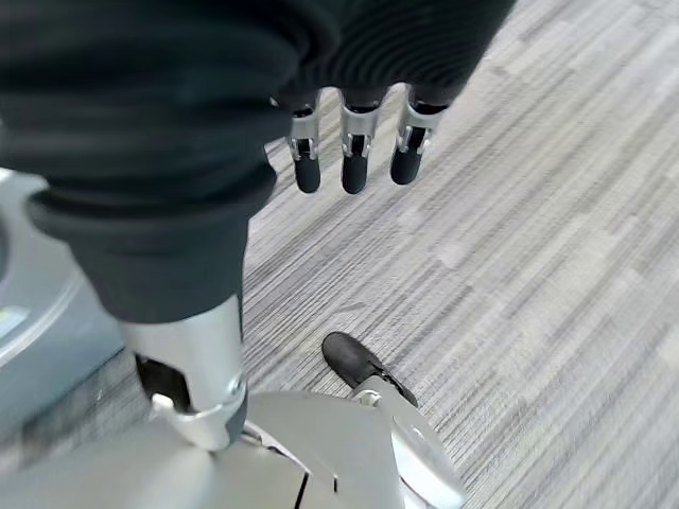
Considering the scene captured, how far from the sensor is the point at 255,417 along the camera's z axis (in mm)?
160

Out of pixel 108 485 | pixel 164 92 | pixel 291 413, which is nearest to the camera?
pixel 164 92

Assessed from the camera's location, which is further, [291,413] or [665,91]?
[665,91]

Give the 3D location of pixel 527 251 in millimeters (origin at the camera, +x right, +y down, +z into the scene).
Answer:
(372, -33, 611)

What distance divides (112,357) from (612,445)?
0.835m

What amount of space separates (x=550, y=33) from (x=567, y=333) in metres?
0.649

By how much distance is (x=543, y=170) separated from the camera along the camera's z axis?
0.648m

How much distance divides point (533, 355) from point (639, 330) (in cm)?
19.4

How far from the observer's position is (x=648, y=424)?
54.2cm

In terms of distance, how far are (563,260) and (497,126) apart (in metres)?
0.292

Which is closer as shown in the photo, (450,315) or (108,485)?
(108,485)

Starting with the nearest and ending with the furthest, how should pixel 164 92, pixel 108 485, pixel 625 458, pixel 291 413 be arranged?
pixel 164 92 < pixel 108 485 < pixel 291 413 < pixel 625 458

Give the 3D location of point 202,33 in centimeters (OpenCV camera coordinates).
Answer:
(-1.4, -2.8, 4.0)

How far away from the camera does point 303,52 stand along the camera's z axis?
2.10 inches

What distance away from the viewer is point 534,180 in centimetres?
64.4

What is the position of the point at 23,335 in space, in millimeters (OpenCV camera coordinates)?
(-348, 76, 389)

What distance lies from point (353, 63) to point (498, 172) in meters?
0.691

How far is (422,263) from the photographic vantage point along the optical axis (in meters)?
0.610

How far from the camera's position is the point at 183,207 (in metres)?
0.050

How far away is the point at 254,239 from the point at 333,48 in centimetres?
59.0

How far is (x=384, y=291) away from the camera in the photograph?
1.961 feet

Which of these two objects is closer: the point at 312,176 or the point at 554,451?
the point at 312,176

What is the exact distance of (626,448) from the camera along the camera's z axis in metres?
0.536
